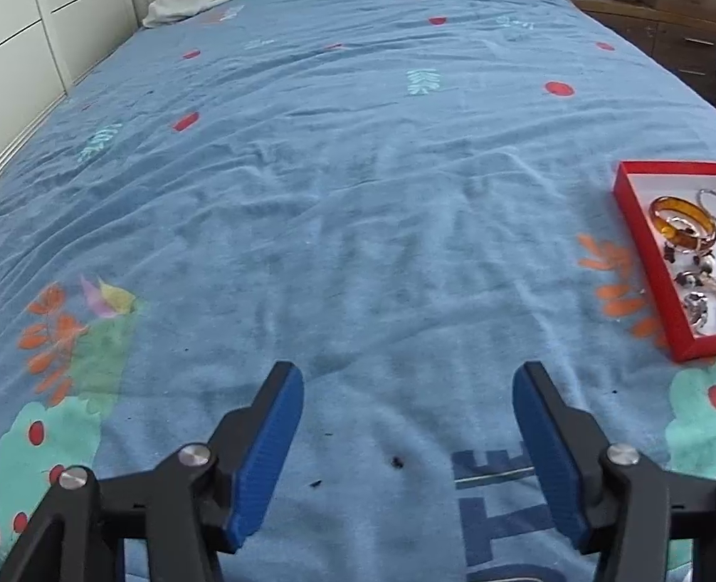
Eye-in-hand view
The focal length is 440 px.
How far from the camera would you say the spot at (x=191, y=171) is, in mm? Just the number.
479
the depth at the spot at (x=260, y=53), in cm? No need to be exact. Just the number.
73
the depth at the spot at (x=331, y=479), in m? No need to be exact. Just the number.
0.26
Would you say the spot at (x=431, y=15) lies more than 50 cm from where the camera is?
yes
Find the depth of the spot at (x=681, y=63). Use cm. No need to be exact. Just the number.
129
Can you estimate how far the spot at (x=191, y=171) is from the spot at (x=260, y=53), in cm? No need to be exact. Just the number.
40
